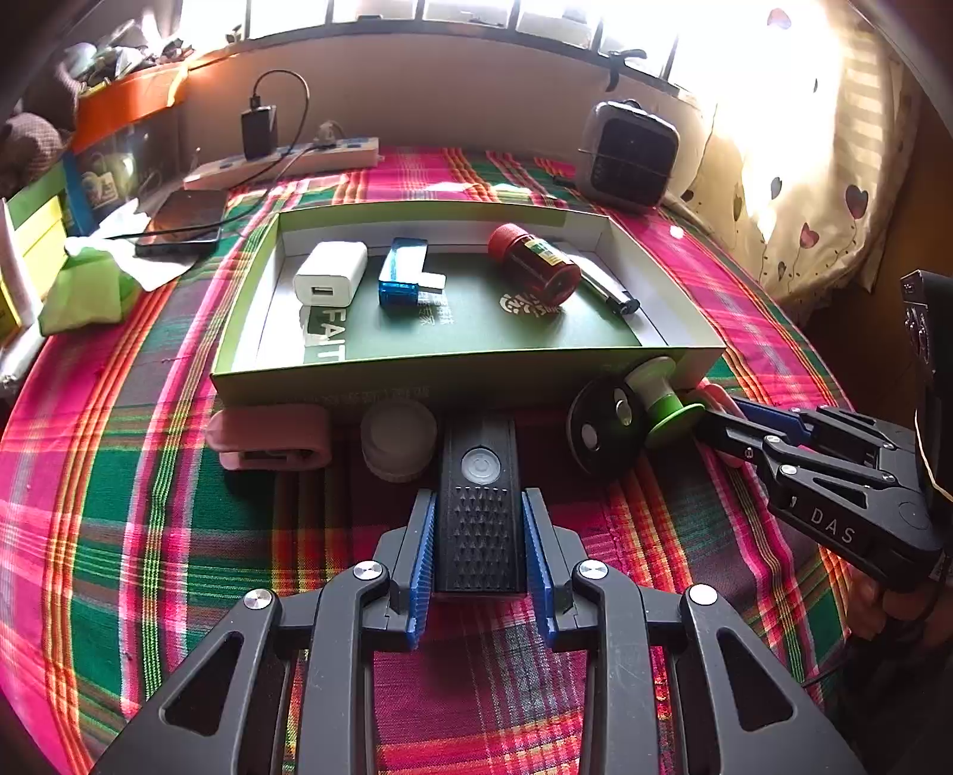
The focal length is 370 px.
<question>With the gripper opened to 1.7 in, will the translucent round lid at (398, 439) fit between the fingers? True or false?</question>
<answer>True</answer>
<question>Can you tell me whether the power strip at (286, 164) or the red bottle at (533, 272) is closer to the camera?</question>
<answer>red bottle</answer>
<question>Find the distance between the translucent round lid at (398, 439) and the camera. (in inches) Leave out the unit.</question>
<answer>4.9</answer>
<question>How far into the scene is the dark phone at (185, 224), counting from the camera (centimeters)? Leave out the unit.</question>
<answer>20.6</answer>
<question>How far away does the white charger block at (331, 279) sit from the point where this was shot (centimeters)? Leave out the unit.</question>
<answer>17.1</answer>
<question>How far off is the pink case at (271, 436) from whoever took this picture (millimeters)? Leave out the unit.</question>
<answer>112</answer>
